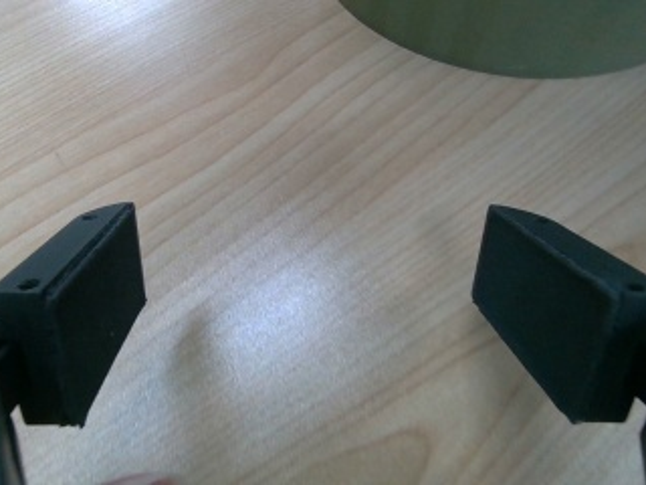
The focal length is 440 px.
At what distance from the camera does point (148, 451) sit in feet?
0.34

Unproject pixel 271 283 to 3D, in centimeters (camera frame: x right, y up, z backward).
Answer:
(-1.5, -1.2, -12.2)

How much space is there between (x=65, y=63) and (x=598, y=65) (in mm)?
193

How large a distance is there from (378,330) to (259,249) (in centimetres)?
4.0

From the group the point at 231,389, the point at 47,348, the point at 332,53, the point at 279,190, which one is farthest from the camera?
the point at 332,53

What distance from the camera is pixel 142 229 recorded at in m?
0.13

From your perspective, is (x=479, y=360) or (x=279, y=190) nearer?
(x=479, y=360)

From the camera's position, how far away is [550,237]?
0.273 feet

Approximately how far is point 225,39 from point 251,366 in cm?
12.6

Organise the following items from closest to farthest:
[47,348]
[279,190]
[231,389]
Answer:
[47,348]
[231,389]
[279,190]

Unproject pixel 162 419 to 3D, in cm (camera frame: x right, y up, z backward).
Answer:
(-4.0, -4.4, -10.6)

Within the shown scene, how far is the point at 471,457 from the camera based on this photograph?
0.343ft

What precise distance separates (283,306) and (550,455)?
0.07 m

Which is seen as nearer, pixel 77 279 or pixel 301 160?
pixel 77 279

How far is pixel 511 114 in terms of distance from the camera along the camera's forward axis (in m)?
0.15

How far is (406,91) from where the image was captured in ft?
0.51

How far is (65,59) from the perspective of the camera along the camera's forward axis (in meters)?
0.16

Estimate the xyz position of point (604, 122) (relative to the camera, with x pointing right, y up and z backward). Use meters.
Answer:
(0.091, 0.039, -0.149)

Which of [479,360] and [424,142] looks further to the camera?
[424,142]

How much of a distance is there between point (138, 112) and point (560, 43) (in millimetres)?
142

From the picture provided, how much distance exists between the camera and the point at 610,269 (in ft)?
0.24

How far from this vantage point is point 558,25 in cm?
13.9

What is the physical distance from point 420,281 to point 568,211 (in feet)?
0.16
